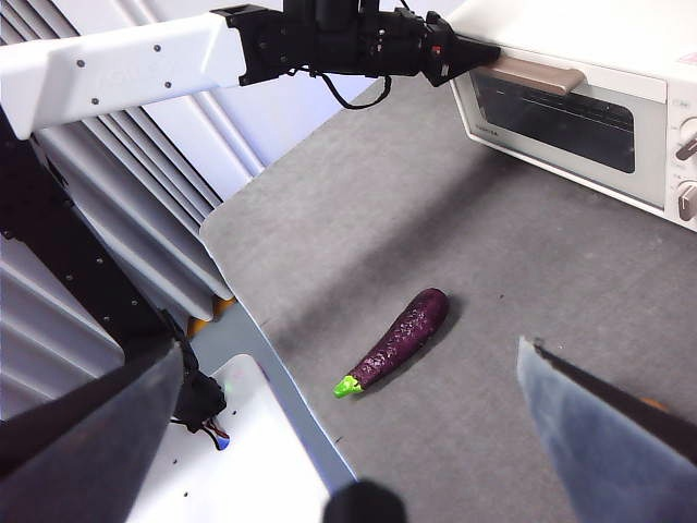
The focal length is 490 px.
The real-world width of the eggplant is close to 4 cm.
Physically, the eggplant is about 15 cm in length.
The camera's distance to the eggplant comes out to 56 cm.
